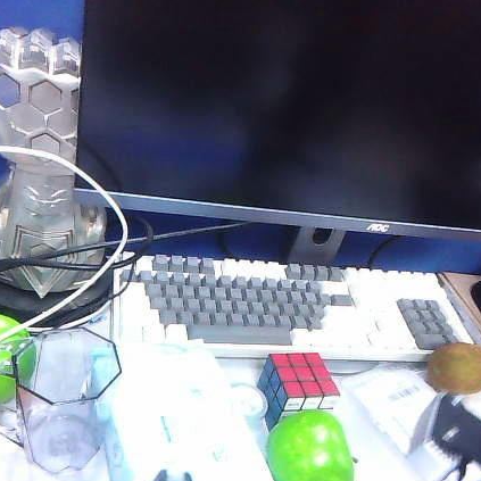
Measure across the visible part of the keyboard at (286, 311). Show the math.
True size ≈ 43.4 cm
Edge pixels: (114, 300), (461, 323)
Apparent size = sqrt((461 - 114)^2 + (323 - 300)^2) = 348 px
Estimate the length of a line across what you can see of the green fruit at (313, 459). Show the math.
True size ≈ 6.7 cm
Edge pixels: (271, 474), (348, 448)
Apparent size = sqrt((348 - 271)^2 + (474 - 448)^2) = 81 px
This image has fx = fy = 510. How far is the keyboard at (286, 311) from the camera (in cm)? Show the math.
Depth = focal length * true size / apparent size = 510 * 43.4 / 348 = 63.6 cm
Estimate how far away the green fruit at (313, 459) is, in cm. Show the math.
Depth = focal length * true size / apparent size = 510 * 6.7 / 81 = 42.2 cm
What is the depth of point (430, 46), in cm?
43.1
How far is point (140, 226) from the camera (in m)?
0.595
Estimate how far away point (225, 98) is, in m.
0.430
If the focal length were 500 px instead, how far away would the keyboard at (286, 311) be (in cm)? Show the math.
Depth = focal length * true size / apparent size = 500 * 43.4 / 348 = 62.4 cm
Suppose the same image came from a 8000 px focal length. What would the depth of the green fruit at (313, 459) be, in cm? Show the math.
Depth = focal length * true size / apparent size = 8000 * 6.7 / 81 = 661.7 cm
